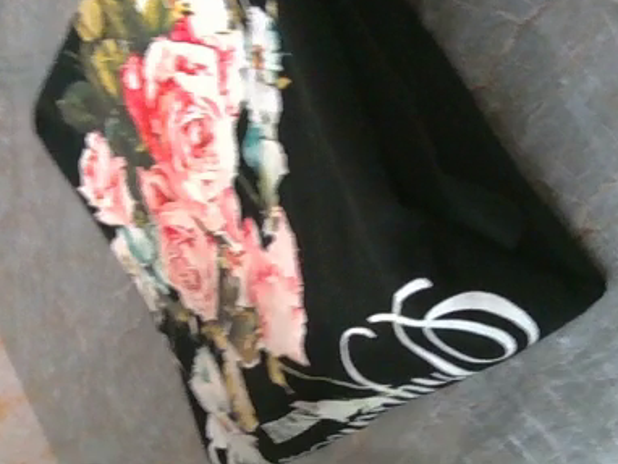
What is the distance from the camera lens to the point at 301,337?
0.672 feet

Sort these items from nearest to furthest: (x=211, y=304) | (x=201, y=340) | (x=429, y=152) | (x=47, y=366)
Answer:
(x=429, y=152), (x=211, y=304), (x=201, y=340), (x=47, y=366)

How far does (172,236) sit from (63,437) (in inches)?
17.74

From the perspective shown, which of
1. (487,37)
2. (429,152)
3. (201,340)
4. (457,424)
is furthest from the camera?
(201,340)

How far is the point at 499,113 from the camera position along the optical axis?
0.190m

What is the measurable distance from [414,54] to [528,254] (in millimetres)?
72

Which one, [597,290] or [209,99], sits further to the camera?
[209,99]

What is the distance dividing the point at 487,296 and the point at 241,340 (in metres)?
0.120

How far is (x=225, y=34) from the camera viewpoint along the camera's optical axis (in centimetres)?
22.2

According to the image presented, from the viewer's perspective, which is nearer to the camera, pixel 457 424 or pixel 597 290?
pixel 597 290

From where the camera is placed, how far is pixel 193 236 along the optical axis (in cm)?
27.6

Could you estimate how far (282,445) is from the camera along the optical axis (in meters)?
0.266

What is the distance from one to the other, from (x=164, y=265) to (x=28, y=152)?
0.237 meters

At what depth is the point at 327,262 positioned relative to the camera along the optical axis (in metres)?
0.180

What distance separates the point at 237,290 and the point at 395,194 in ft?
0.358

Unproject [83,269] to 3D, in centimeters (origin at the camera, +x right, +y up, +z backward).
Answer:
(-16.4, -2.8, -47.5)

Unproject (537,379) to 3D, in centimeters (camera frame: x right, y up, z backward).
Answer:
(7.7, -4.9, -20.4)

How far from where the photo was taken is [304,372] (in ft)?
0.697

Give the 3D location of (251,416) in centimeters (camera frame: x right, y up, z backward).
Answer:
(-2.4, -7.9, -26.9)

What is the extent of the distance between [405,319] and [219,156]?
0.357 feet

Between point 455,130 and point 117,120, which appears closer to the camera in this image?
point 455,130

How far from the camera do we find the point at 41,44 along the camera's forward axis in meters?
0.419

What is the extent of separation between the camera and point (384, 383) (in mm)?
199
